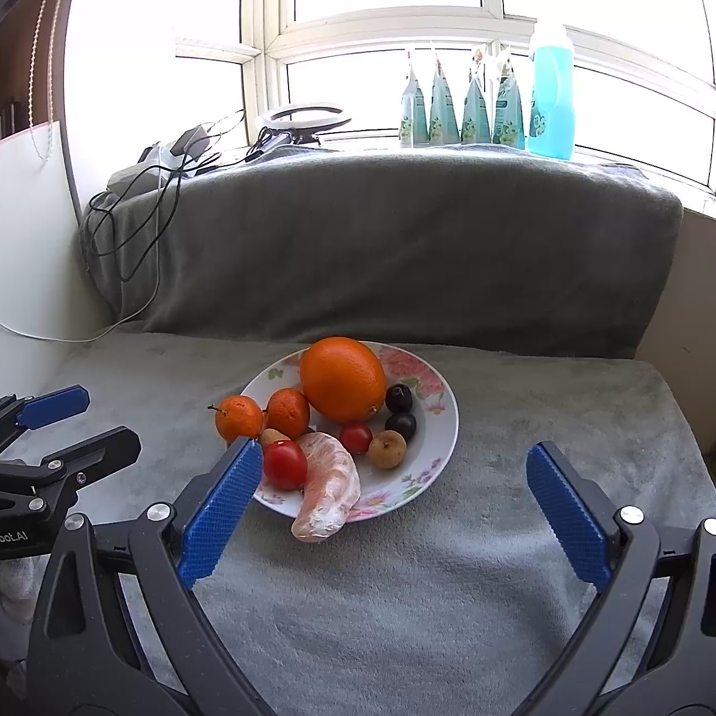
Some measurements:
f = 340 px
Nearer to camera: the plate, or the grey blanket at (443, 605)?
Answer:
Going with the grey blanket.
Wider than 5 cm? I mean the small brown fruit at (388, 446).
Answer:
No.
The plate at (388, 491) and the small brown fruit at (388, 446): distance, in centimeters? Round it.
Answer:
The distance is about 3 cm.
